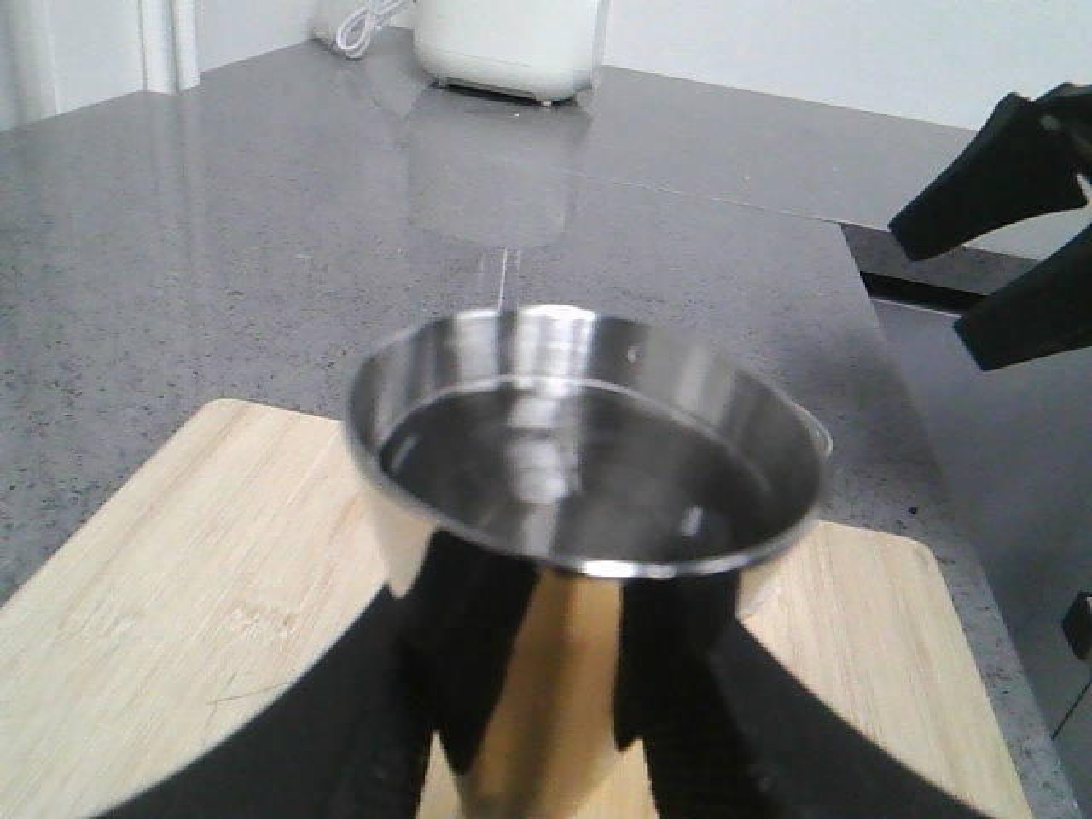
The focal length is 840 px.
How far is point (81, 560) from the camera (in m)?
0.248
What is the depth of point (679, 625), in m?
0.077
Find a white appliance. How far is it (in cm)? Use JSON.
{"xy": [536, 50], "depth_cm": 89.4}
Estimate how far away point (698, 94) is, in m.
1.150
